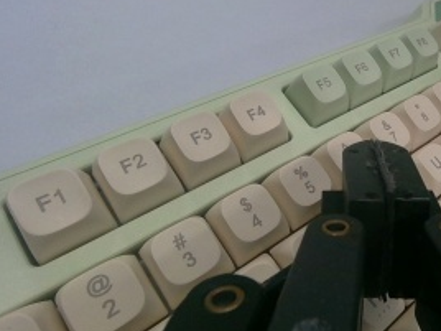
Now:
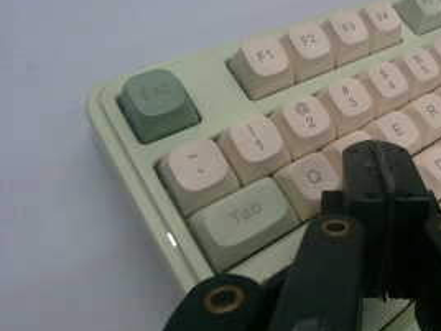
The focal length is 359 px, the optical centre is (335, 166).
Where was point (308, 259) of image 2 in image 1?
on the gripper
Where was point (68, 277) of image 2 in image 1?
out of view
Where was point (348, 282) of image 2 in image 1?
on the gripper
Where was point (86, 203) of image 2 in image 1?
out of view
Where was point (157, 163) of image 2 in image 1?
out of view
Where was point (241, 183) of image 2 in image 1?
out of view
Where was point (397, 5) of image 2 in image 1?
[289, 86]
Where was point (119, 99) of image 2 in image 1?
out of view
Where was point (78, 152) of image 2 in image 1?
out of view
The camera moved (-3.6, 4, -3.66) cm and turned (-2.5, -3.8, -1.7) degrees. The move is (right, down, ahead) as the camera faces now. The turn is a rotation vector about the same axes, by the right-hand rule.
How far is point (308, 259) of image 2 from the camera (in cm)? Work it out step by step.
Match in image 1: it moves with the camera, so can't triangulate
Estimated depth ≈ 6.3 cm
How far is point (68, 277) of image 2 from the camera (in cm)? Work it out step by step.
Match in image 1: out of view, so can't triangulate
Estimated depth ≈ 11.1 cm
